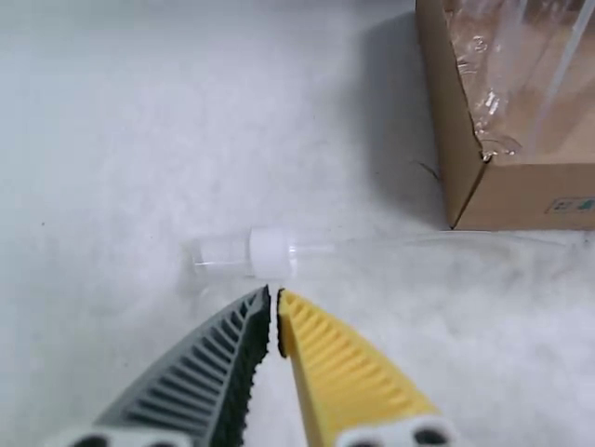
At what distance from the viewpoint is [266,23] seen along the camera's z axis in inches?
10.49

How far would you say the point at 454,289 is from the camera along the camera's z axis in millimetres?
177

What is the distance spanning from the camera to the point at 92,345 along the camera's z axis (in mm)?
179

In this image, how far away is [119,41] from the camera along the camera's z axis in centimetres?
27.1

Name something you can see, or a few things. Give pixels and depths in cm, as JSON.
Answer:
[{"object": "fuzzy white table", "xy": [112, 112], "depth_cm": 24.3}]

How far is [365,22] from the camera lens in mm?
258

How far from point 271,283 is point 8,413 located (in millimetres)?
116

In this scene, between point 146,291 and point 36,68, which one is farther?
point 36,68

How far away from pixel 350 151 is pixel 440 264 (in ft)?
0.24

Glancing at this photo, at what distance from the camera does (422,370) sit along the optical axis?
163 millimetres

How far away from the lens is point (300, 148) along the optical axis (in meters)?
0.22

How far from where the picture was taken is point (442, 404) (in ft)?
0.51

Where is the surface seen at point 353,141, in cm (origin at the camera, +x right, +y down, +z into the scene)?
(2.9, -4.3, 21.8)

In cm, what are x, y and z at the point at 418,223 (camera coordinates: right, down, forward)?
(5.5, -0.1, 19.2)

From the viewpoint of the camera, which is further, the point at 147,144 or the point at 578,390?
the point at 147,144

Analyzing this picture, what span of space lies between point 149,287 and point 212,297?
30mm

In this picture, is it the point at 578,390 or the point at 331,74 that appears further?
the point at 331,74

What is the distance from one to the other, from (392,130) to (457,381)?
12.4cm
